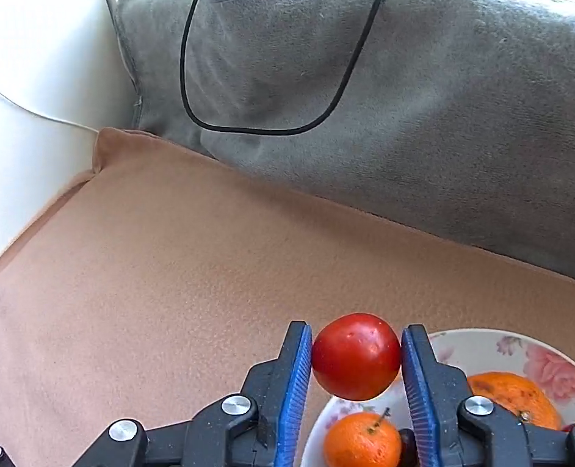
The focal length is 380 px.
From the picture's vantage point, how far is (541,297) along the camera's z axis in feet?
0.691

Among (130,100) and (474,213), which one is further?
(130,100)

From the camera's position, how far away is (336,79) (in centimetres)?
22.8

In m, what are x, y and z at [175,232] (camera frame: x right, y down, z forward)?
(-0.105, -0.001, 0.341)

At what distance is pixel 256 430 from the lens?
75 mm

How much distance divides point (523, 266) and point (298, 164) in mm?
185

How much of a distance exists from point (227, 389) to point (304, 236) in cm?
13.4

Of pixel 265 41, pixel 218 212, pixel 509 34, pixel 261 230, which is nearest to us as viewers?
pixel 509 34

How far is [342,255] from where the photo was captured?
0.281 m

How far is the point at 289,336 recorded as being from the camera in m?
0.112

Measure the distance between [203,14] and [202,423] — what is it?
0.277m

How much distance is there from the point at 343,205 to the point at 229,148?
13.1cm

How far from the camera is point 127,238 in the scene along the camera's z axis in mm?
350

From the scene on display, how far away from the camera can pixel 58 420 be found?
8.95 inches

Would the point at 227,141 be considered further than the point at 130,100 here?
No

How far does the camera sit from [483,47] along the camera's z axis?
5.95 inches

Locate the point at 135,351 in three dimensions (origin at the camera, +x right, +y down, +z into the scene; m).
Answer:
(-0.120, 0.089, 0.264)

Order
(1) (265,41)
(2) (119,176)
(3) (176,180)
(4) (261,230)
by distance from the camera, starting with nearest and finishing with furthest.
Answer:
(1) (265,41)
(4) (261,230)
(3) (176,180)
(2) (119,176)

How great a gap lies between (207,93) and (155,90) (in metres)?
0.127

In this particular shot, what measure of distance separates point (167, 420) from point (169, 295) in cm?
10.4

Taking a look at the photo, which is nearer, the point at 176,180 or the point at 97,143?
the point at 176,180

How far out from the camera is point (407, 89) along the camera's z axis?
0.197 metres

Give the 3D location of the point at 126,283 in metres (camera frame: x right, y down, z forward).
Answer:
(-0.145, 0.043, 0.312)
